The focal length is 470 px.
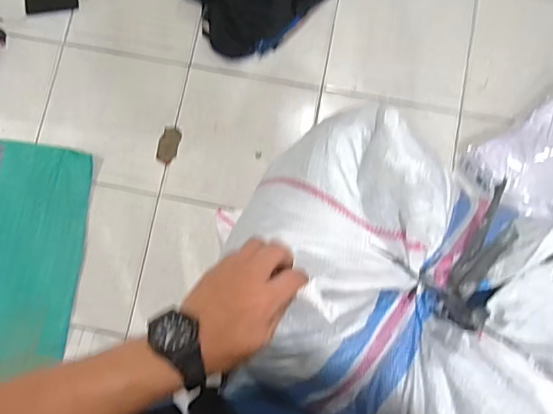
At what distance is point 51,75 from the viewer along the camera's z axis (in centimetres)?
138.3

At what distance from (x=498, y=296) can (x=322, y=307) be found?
20.4 centimetres

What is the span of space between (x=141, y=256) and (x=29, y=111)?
1.872 ft

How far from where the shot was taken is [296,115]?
1414mm

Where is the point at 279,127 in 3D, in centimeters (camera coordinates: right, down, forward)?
(0.6, -24.2, 140.8)

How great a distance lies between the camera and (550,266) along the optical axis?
508 millimetres

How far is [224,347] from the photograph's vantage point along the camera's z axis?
1.333 feet

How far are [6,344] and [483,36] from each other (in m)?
1.624

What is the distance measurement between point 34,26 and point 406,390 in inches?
56.74

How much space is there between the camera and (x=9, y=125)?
1376 mm

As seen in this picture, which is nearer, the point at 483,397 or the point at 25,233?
the point at 483,397

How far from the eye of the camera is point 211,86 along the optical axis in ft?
4.496

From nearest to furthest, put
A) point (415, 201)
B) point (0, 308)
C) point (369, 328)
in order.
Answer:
point (415, 201)
point (369, 328)
point (0, 308)

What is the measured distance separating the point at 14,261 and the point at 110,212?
0.307 m

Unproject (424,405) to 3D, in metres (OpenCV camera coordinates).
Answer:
(0.145, 0.196, 0.504)

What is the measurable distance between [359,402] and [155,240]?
0.921m

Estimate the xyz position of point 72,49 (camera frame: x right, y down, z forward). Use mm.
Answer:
(-638, -491, 1394)

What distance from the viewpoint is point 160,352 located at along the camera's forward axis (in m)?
0.394

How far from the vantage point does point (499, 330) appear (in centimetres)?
50.2

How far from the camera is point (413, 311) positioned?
52.3 cm

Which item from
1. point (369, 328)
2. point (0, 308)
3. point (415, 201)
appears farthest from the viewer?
point (0, 308)

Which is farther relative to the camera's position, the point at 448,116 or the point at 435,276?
the point at 448,116

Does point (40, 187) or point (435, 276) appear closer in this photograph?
point (435, 276)
